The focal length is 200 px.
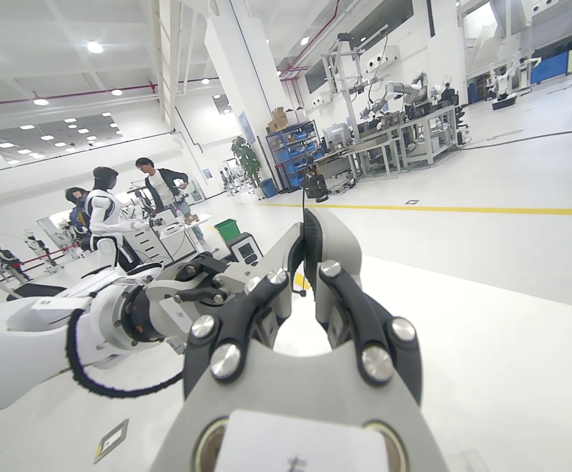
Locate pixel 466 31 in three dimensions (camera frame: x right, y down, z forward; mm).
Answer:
(3775, -4389, 4595)

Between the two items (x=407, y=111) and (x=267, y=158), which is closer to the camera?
(x=407, y=111)

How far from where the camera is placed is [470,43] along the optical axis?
4646 mm

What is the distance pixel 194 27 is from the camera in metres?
4.086

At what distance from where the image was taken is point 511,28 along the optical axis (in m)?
4.287

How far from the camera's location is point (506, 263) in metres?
1.198

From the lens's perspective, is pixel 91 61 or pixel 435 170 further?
pixel 91 61

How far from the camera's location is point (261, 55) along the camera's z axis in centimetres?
399.7

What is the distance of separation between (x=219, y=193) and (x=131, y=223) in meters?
4.202

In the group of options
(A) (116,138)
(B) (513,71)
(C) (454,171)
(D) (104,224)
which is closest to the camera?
(D) (104,224)

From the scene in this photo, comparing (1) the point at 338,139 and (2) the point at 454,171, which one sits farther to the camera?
(1) the point at 338,139

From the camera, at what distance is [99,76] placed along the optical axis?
4575 mm

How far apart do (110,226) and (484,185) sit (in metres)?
3.892

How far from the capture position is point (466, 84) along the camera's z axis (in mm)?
4867

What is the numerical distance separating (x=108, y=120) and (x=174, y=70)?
241.4cm

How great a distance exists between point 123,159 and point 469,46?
30.243 feet

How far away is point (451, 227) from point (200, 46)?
6.273 meters

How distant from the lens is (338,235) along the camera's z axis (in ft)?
0.341

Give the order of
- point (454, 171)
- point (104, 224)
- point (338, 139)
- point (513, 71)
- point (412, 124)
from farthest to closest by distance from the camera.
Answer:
point (513, 71) > point (338, 139) > point (412, 124) > point (454, 171) > point (104, 224)

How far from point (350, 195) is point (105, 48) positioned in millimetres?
5725

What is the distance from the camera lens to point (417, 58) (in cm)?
501.9

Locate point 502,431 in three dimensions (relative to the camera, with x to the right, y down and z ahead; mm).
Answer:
(202, 213, 198)

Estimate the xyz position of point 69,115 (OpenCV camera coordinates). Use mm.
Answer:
(-5645, -2526, 4783)
